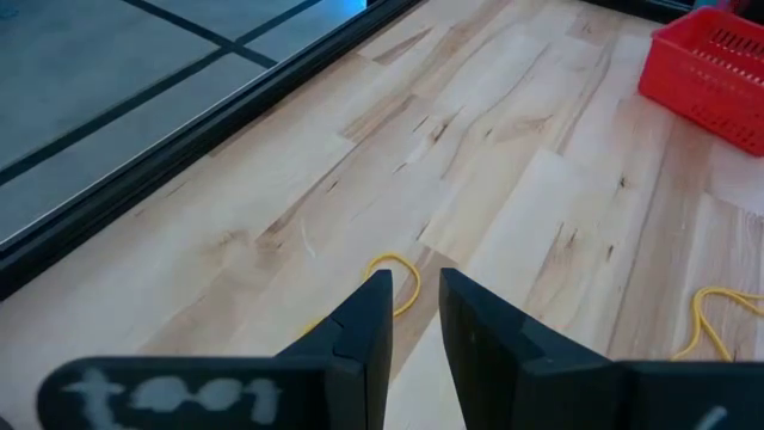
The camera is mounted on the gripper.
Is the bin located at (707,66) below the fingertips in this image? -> no
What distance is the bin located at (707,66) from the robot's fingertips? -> approx 38.8 cm
